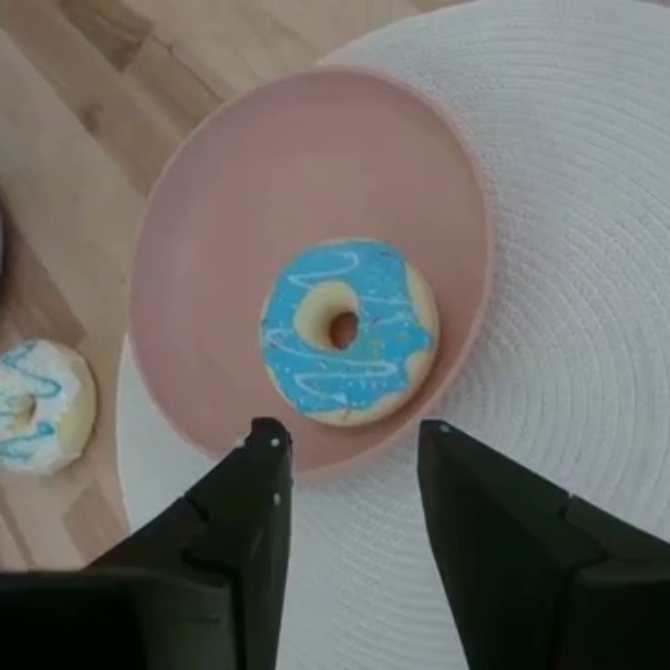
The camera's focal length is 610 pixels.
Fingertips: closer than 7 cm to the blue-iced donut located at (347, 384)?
Nope.
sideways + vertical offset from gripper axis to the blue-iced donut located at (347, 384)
Right: 1.0 cm / down: 5.1 cm.
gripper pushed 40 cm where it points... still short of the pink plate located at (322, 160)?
Nope.
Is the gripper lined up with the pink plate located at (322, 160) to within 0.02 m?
Nope.
